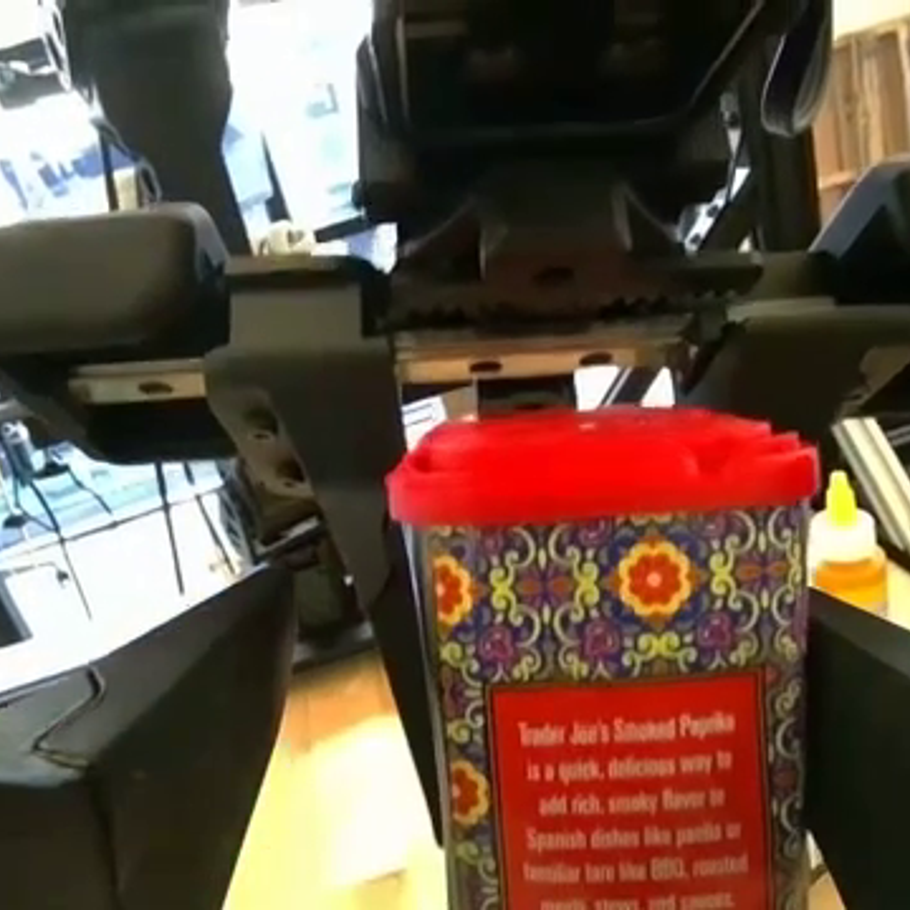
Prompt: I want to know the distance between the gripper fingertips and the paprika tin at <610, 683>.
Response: The gap is 1.0 in.

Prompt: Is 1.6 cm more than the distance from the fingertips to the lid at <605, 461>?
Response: nope

